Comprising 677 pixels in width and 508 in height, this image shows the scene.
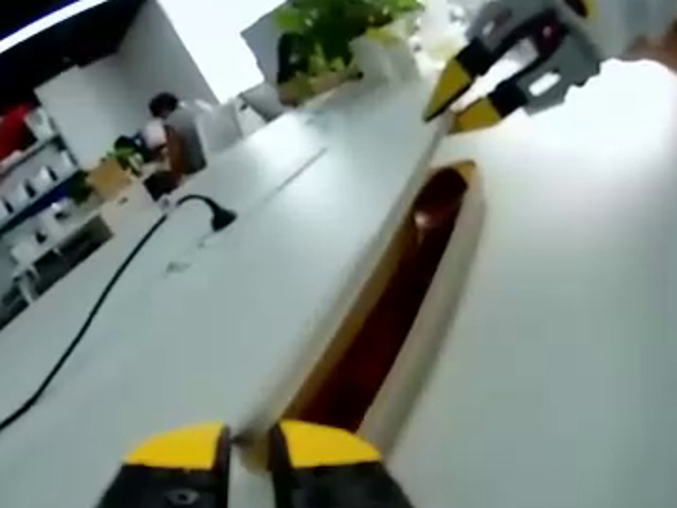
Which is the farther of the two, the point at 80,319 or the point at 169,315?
the point at 80,319

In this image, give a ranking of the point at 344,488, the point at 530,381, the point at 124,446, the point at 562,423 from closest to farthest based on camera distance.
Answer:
the point at 344,488
the point at 562,423
the point at 530,381
the point at 124,446

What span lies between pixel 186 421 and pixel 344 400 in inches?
4.05

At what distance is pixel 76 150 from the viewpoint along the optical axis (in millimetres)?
3807

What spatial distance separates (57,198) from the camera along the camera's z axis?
365.7 cm

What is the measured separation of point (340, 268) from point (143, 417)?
0.171 metres

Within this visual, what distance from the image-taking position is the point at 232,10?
9.606 ft

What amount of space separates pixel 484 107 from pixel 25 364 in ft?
2.002

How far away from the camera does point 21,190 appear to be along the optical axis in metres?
3.367

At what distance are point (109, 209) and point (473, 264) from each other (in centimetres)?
270.7

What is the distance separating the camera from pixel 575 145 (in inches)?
10.58

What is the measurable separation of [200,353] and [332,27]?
0.875m

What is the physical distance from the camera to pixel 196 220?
1.999 ft

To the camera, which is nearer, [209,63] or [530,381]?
[530,381]

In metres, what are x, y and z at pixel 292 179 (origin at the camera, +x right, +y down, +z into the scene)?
(-0.062, -0.104, 0.544)

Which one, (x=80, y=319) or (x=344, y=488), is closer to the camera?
(x=344, y=488)

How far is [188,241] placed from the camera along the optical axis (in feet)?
1.719

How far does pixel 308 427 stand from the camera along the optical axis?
101mm

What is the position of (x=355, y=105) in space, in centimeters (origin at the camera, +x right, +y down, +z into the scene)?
(4.6, -31.8, 81.7)

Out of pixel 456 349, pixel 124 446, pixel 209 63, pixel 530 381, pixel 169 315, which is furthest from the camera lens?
pixel 209 63

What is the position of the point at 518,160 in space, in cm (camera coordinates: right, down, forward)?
(14.8, -7.3, 29.1)

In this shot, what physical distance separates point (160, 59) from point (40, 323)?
4.294 m

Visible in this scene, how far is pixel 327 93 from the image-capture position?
120.1cm
